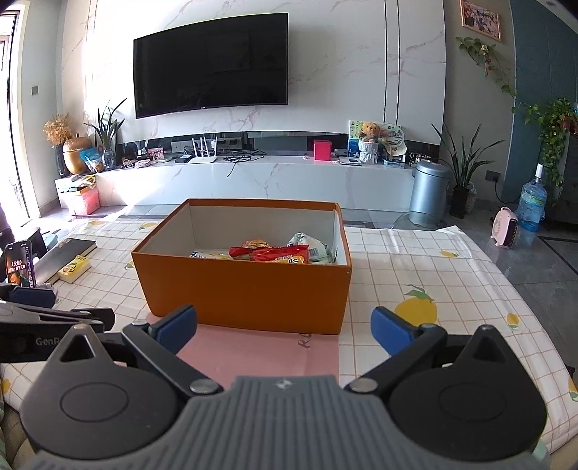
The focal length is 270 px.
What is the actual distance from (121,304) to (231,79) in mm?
1677

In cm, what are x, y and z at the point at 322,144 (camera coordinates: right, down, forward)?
(24.3, -67.3, 174.7)

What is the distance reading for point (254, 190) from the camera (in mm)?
1789

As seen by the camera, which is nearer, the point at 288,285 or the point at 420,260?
the point at 288,285

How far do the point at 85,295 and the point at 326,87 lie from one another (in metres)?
1.81

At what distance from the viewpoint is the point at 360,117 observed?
1.71 meters

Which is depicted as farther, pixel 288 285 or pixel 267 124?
pixel 267 124

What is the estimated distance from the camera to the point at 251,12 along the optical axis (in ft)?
4.51

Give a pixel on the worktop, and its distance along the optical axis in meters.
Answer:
(415, 274), 0.475 meters

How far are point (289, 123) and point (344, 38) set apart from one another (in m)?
0.75

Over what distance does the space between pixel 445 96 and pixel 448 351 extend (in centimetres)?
218.1

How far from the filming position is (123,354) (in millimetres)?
76

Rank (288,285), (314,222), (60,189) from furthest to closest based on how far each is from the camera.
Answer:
(60,189)
(314,222)
(288,285)

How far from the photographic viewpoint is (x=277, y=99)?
1.61 meters

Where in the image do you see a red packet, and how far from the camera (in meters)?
(280, 253), 0.422 meters

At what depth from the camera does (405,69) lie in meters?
1.48

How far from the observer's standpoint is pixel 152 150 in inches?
75.59

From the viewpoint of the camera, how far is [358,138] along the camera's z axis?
1.74 meters

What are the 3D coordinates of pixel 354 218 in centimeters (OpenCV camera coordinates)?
(43.1, -16.0, 166.3)
